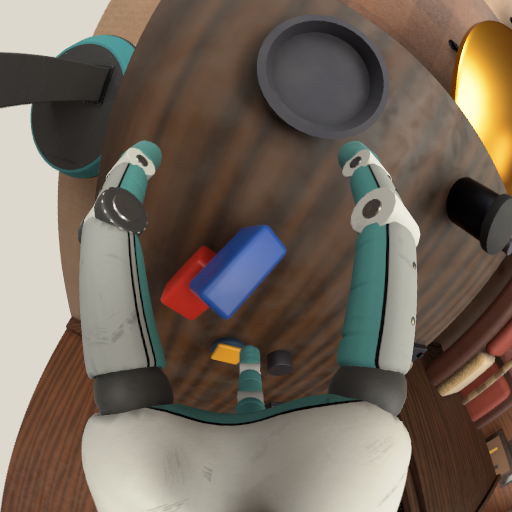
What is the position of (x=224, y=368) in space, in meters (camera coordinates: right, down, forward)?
(-0.051, 0.184, 0.335)

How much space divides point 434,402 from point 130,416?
2122 millimetres

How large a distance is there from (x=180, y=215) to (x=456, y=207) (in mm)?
282

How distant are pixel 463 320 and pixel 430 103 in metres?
2.896

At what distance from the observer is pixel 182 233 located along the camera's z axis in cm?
20.1

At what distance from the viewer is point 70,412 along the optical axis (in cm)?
92.1

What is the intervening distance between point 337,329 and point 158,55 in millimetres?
363

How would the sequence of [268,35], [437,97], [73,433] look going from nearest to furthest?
[268,35] → [437,97] → [73,433]

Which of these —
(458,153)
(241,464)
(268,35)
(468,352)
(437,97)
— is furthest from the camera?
(468,352)

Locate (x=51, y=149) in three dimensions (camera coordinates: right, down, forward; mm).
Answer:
(-809, -421, 558)

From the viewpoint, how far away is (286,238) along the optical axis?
20.8cm

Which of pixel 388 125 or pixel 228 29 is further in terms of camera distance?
pixel 388 125

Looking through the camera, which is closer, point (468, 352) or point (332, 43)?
point (332, 43)

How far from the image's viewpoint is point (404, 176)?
0.568 feet

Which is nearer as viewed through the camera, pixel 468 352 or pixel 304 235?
pixel 304 235

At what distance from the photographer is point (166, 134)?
0.498ft

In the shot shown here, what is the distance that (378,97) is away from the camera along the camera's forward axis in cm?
12.5

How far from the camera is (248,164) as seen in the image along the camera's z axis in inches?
6.67

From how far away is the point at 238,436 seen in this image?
0.104ft

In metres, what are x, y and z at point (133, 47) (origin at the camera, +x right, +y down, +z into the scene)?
(-0.430, -0.731, 0.463)

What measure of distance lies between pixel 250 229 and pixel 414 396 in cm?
180.0

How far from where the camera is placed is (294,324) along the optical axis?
0.276 m
